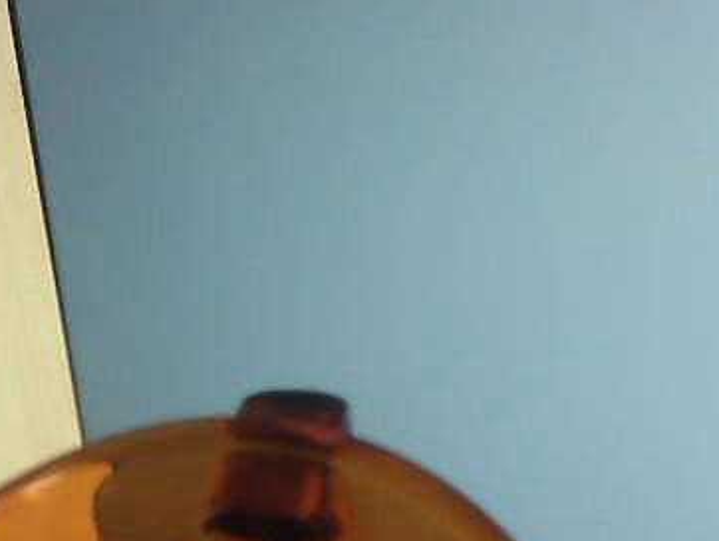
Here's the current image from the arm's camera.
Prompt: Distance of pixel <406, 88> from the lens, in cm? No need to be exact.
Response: Roughly 51cm.

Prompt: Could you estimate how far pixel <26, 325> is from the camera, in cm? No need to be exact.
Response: Roughly 51cm.

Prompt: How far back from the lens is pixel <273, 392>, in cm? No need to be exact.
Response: Roughly 52cm.

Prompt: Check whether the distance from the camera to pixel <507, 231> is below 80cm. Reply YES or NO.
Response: YES.

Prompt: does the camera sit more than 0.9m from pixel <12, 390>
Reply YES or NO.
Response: NO.

